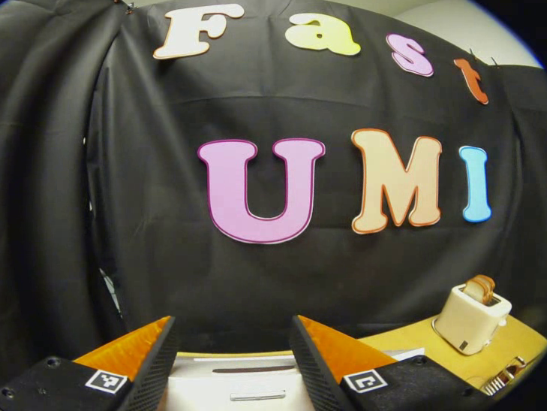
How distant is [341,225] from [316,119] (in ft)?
1.002

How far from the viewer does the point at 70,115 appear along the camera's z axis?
1.213 ft

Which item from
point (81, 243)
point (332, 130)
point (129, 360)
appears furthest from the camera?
point (332, 130)

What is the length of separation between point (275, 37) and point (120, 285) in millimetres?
908

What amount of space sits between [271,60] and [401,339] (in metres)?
0.946

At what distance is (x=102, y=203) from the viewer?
0.470 metres

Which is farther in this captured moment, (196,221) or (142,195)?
(196,221)

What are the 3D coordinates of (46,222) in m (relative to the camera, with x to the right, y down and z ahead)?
(-0.462, 0.033, 0.327)

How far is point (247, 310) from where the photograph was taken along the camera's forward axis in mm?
590

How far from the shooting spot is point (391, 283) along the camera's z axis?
0.626 metres

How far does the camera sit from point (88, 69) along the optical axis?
1.264ft

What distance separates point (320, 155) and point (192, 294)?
0.517m

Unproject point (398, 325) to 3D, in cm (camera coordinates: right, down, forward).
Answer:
(44.0, 43.8, 62.8)

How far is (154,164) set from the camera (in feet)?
1.779

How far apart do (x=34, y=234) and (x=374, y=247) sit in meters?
0.816

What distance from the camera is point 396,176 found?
1.903 ft

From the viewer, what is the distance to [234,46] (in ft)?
1.786

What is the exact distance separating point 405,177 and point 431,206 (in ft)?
0.465

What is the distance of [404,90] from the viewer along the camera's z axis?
569 mm

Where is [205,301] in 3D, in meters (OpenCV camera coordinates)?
(-0.172, 0.290, 0.569)

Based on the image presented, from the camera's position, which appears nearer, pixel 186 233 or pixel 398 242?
pixel 186 233

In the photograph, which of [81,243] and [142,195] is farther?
[142,195]

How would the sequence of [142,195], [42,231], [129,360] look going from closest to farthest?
[129,360] → [42,231] → [142,195]
